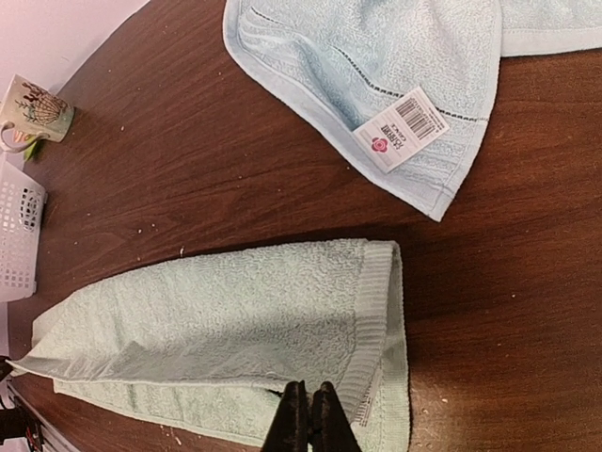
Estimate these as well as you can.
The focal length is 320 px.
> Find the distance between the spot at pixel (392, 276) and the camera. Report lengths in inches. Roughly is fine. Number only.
6
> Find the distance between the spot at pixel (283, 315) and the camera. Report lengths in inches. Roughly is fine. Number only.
7
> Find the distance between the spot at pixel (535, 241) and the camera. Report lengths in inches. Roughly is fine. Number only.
5
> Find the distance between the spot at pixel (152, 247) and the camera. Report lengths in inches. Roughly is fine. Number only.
10
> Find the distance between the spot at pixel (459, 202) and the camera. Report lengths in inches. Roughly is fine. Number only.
6
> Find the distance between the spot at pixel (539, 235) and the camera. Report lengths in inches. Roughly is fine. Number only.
5
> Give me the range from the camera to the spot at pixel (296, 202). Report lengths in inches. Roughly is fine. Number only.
8
